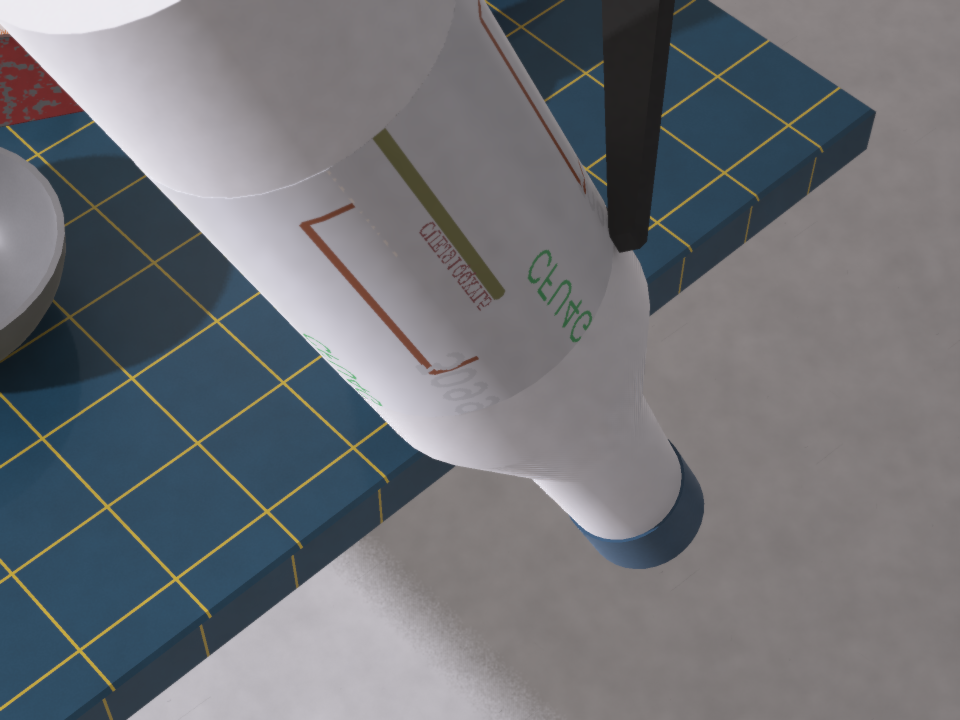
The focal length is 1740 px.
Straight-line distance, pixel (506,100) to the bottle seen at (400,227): 2.7 centimeters.
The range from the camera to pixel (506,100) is 27.6 centimeters.
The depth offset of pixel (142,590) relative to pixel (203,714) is -75.6 centimeters.
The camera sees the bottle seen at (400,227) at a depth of 26.9 centimeters.
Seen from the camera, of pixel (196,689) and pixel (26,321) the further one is pixel (196,689).
